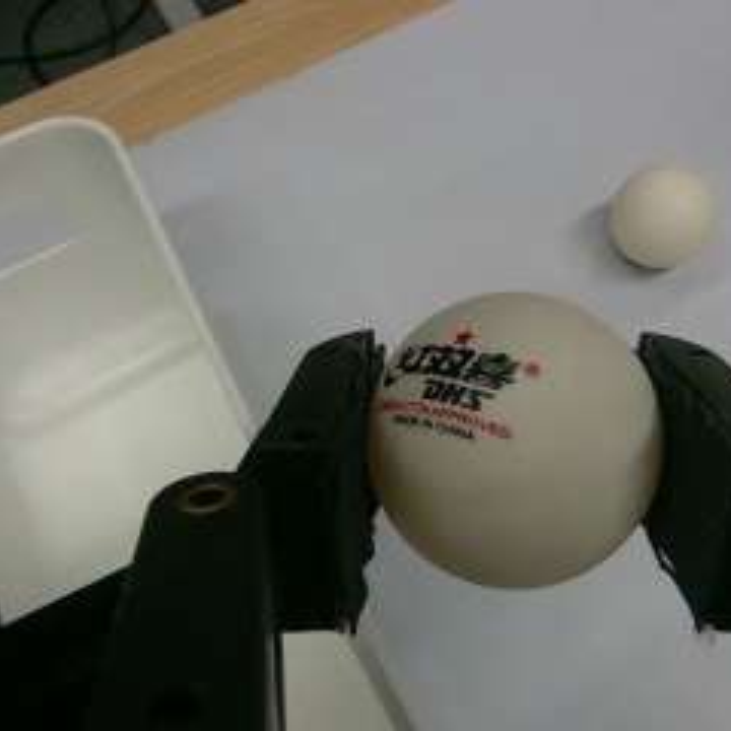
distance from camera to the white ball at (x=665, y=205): 0.242 m
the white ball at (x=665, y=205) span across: 0.039 m
